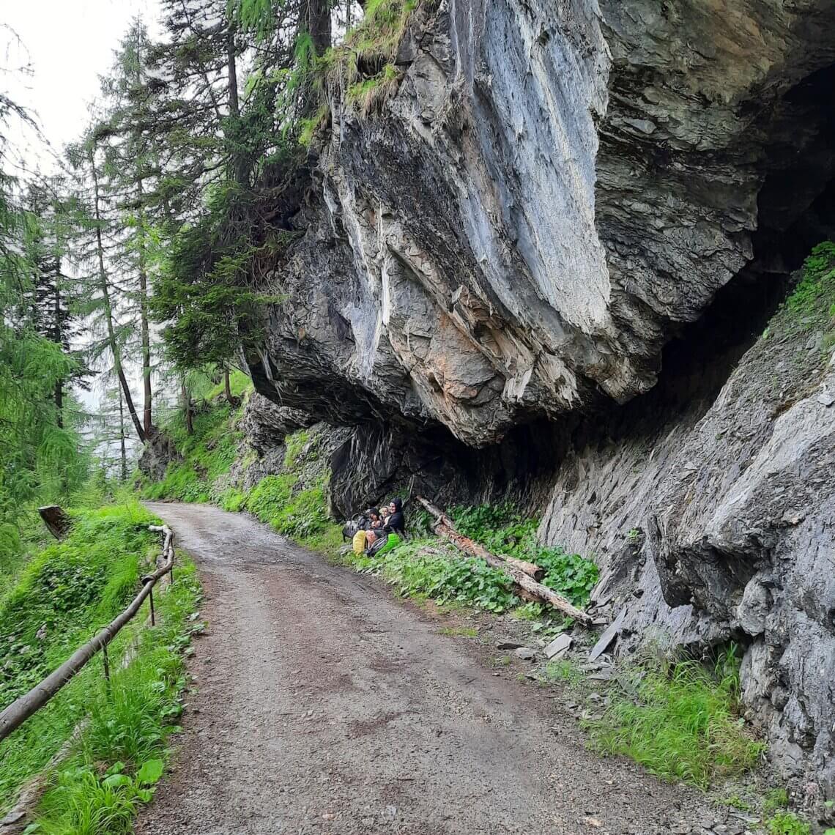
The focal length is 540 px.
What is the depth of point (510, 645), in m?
7.207
